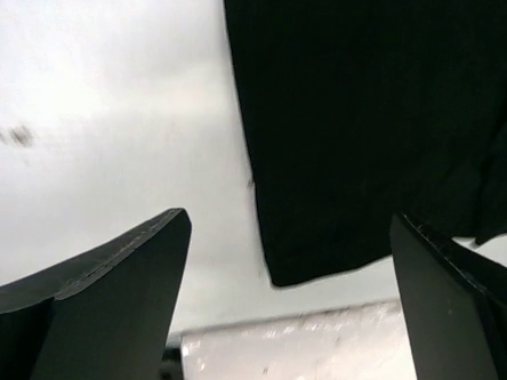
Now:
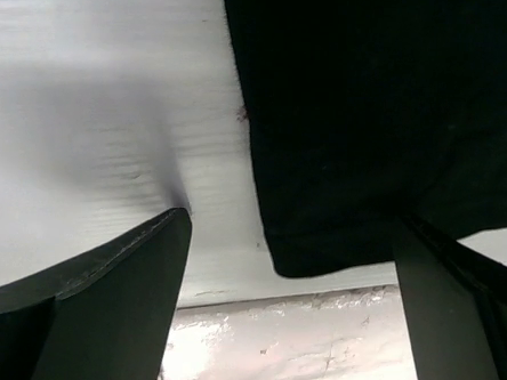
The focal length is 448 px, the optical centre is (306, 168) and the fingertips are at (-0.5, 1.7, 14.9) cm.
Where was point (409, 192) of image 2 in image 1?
[348, 228]
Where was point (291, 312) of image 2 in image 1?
[282, 333]
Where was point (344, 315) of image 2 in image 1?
[321, 337]
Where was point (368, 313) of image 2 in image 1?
[338, 335]
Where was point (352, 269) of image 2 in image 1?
[331, 282]
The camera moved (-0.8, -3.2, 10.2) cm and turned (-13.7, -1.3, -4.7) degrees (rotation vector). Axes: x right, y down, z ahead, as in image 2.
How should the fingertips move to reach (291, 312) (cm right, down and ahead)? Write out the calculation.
Match in image 1: (282, 333)
Lens distortion: small
With the camera's turn undone = (282, 333) rotated by (13.7, 1.3, 4.7) degrees = (285, 217)
Parallax in y = 217 − 312 = -95 px
Pixels from centre = 217 − 168 = 49 px
Depth = (focal length × move down − pixels from centre × move ahead) / parallax = (448 × (-3.2) − 49 × 10.2) / (-95) = (-1433.6 − 499.8) / (-95) = -1933.4 / (-95) = 20.4 cm
Right of the camera = (x − centre x) × depth / focal length = (291 − 306) × 20.4 / 448 = -0.7 cm
Down from the camera = (y − centre y) × depth / focal length = (312 − 168) × 20.4 / 448 = 6.6 cm
Offset = (right, down, depth) − fingertips = (-0.7, 6.6, 20.4) − (-0.5, 1.7, 14.9) = (-0.2, 4.9, 5.5) cm
Would closing now pinch that exact spot? no
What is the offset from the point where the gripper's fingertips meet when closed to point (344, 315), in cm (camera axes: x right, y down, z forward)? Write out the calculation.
Match in image 1: (321, 337)
Lens distortion: small
With the camera's turn undone = (321, 337) rotated by (13.7, 1.3, 4.7) degrees = (321, 224)
Parallax in y = 224 − 315 = -91 px
Pixels from centre = 224 − 168 = 56 px
Depth = (focal length × move down − pixels from centre × move ahead) / parallax = (448 × (-3.2) − 56 × 10.2) / (-91) = (-1433.6 − 571.2) / (-91) = -2004.8 / (-91) = 22.0 cm
Right of the camera = (x − centre x) × depth / focal length = (344 − 306) × 22.0 / 448 = 1.9 cm
Down from the camera = (y − centre y) × depth / focal length = (315 − 168) × 22.0 / 448 = 7.2 cm
Offset = (right, down, depth) − fingertips = (1.9, 7.2, 22.0) − (-0.5, 1.7, 14.9) = (2.4, 5.5, 7.1) cm
Would closing now pinch that exact spot? no
